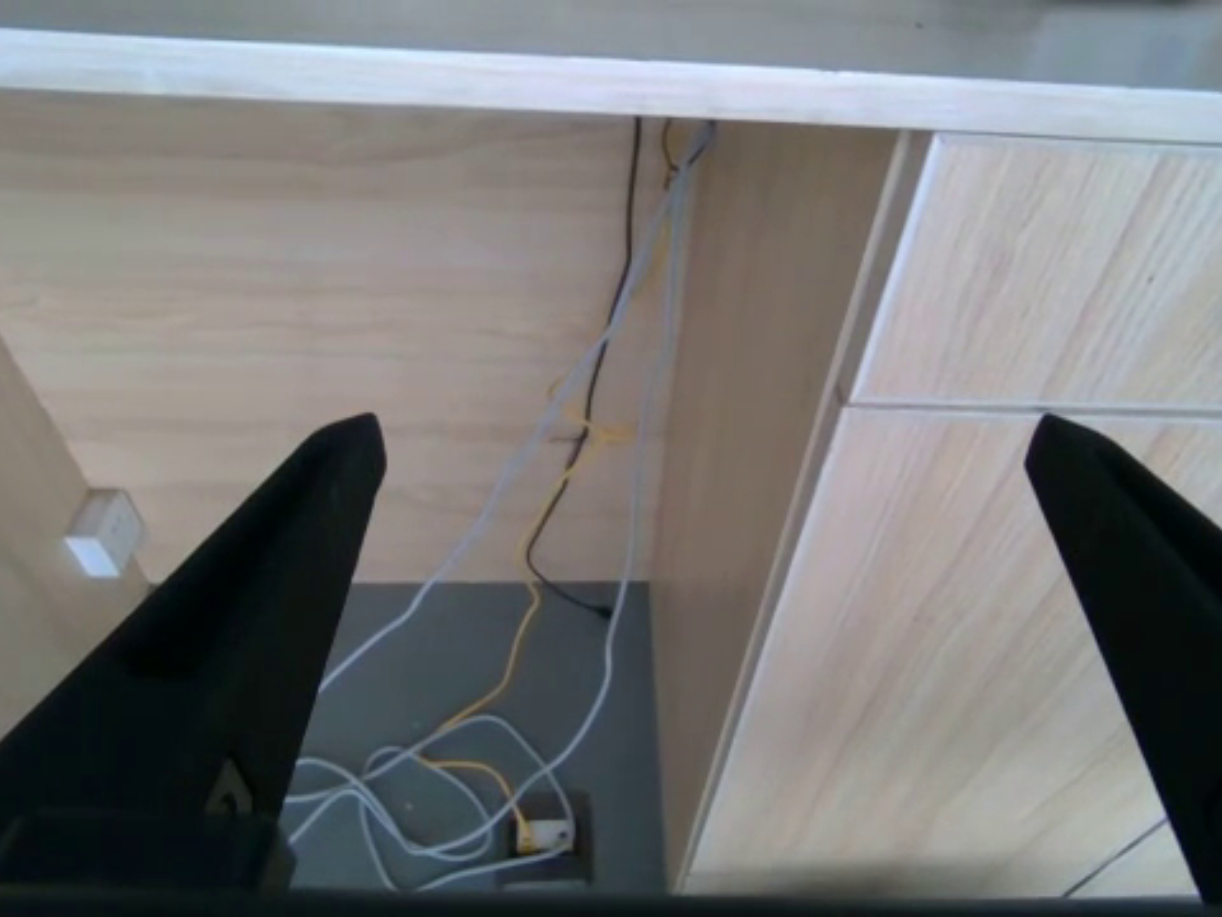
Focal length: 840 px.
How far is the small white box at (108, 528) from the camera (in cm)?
105.5
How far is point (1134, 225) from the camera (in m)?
0.339
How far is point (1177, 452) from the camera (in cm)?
45.4
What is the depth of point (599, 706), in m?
1.176
